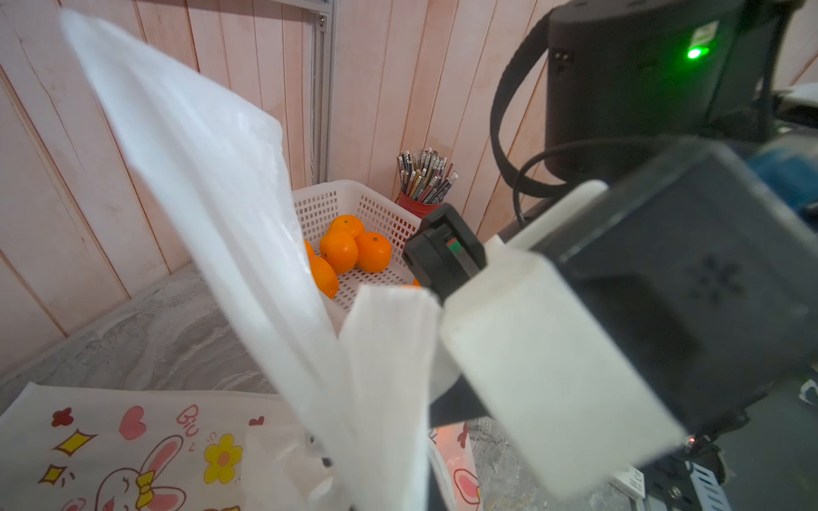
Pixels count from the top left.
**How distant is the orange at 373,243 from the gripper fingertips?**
432 mm

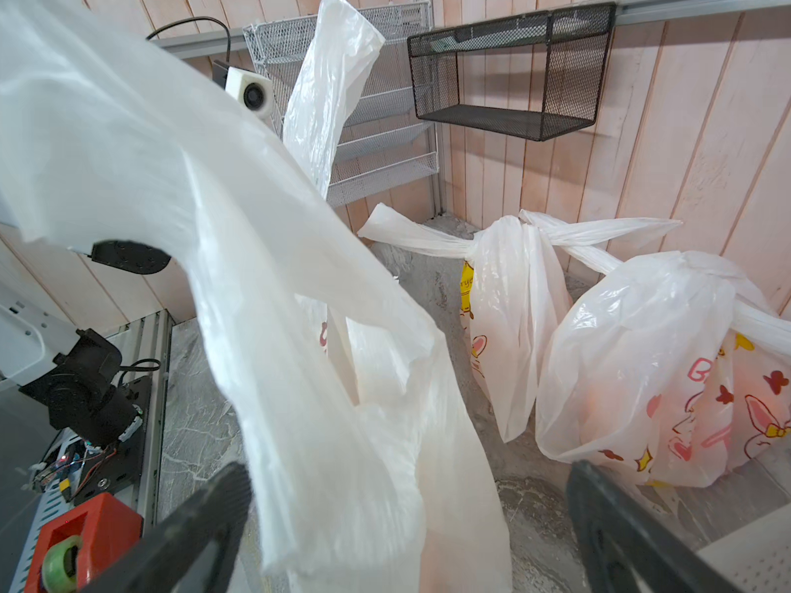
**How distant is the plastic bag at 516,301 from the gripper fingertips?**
284 mm

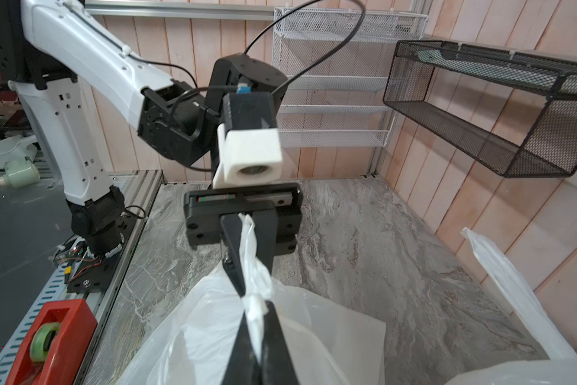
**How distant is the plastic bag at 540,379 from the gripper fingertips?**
303 mm

